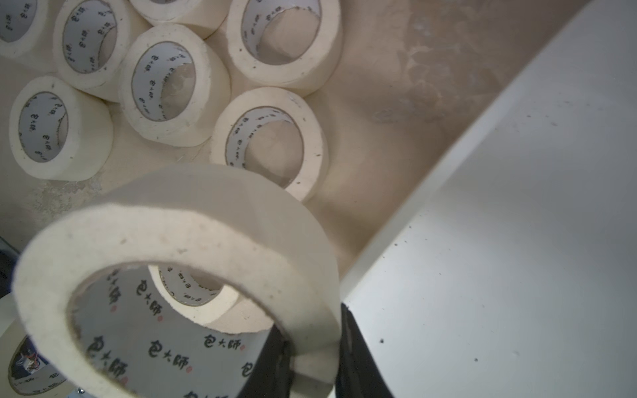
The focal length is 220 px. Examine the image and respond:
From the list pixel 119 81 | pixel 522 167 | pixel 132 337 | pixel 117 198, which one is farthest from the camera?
pixel 119 81

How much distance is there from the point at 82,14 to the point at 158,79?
11.9 cm

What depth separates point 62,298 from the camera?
7.3 centimetres

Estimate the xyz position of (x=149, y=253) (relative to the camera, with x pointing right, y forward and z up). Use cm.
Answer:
(-4.8, 6.5, -1.5)

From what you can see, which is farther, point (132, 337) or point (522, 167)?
point (522, 167)

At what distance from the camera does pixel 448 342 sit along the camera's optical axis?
8.49 inches

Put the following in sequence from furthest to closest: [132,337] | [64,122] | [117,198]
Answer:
[64,122]
[132,337]
[117,198]

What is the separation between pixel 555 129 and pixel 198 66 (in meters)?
0.346

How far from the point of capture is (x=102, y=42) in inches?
12.04

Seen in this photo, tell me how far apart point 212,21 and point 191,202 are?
0.287m

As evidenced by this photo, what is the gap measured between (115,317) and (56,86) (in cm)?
33.3

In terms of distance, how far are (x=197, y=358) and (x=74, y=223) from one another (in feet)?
0.265

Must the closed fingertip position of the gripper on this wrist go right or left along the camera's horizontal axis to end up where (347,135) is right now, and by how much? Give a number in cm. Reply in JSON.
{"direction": "right", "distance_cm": 3.4}

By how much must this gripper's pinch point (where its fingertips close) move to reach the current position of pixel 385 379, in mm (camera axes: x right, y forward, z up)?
(71, 131, -121)

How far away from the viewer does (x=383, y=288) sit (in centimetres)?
22.8

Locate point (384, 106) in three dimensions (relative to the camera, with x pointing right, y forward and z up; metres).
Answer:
(0.072, 0.233, 0.088)

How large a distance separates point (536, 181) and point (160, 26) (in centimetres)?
40.5

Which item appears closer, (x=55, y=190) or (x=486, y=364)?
(x=486, y=364)

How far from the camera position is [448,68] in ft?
0.724

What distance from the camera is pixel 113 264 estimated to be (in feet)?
0.221

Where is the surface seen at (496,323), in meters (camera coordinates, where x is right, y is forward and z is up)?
(0.169, 0.208, -0.110)

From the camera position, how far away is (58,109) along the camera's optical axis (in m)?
0.303

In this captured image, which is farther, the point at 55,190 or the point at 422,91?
the point at 55,190

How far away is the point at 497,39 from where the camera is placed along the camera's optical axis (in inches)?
8.37

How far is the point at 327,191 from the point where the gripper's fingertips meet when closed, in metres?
0.158

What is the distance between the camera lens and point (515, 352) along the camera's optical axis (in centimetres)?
20.5

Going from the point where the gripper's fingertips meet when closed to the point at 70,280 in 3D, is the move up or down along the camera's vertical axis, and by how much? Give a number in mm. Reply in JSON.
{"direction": "up", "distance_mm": 26}
